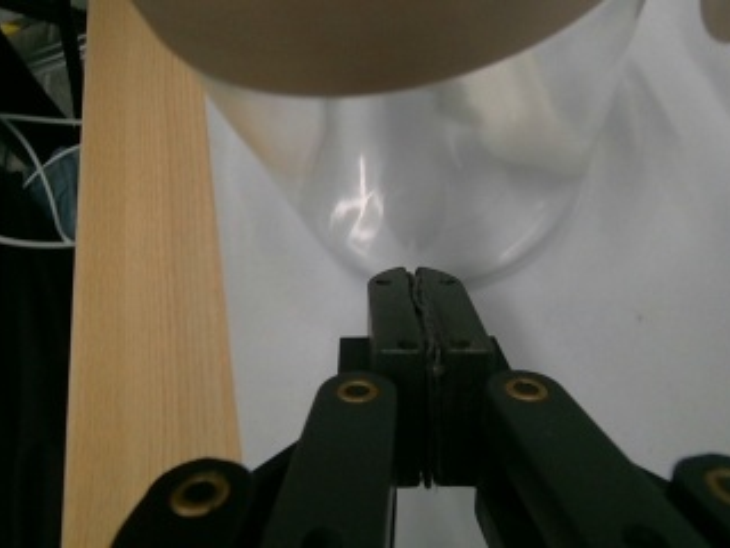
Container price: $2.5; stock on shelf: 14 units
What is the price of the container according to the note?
The container's price is $2.5.
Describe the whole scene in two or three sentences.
A black gripper with its jaws closed points toward a clear, rounded container with a brownish top, which stands on a white surface. A light wooden strip runs along the left side of the surface. Beyond it, white cables can be seen against a dark background.
Distance of the surface at <434, 384> from the lens?
3.0 inches
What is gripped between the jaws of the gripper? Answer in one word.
Nothing
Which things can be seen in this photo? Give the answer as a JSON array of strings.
["black gripper", "clear container with a brownish top", "white surface", "light wooden strip", "white cables"]
is the surface at <461, 247> closer than 4 inches to the camera
Answer yes or no.
no
Which is farther out, the surface at <473, 325> or the wooden strip at <142, 284>?
the wooden strip at <142, 284>
